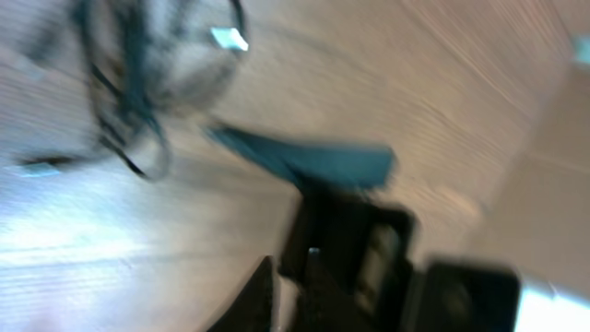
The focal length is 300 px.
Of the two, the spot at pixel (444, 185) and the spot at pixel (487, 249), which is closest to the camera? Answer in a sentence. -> The closer one is the spot at pixel (444, 185).
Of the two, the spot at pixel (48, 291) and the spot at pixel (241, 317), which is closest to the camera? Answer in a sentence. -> The closer one is the spot at pixel (241, 317).
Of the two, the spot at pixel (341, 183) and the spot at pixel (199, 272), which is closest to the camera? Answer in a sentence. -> The closer one is the spot at pixel (341, 183).
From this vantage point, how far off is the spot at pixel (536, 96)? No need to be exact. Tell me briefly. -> Roughly 62 cm from the viewpoint.
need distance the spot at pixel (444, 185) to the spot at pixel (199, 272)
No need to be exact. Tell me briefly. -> Roughly 47 cm in a straight line.
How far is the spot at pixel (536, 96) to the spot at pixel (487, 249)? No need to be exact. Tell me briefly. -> roughly 36 cm
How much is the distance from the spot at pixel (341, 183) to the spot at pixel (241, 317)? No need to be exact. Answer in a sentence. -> The distance is about 8 cm.
